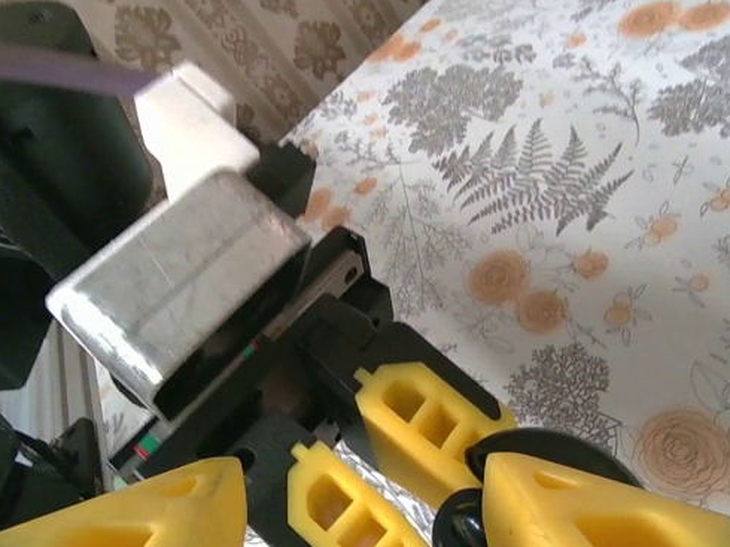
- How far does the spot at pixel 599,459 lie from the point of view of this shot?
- About 128 millimeters.
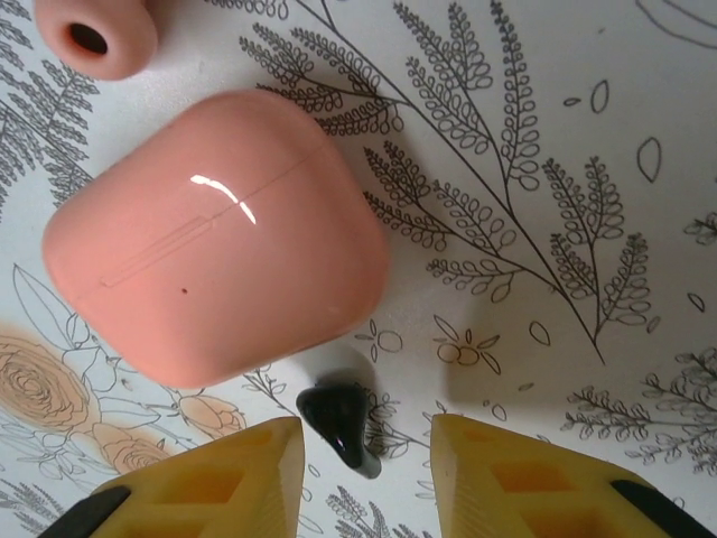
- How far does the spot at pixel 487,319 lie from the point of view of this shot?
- About 88 millimeters.
